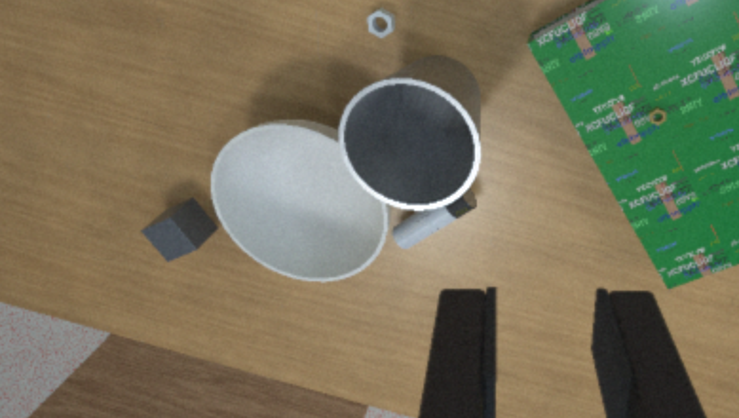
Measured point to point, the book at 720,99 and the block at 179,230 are 41.4 cm apart.
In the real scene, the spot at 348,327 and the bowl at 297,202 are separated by 13.7 cm, point to point.
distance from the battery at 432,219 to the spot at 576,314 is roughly 15.3 cm
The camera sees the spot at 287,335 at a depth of 59.0 cm.
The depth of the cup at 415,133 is 41.8 cm.
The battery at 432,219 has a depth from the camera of 44.5 cm.
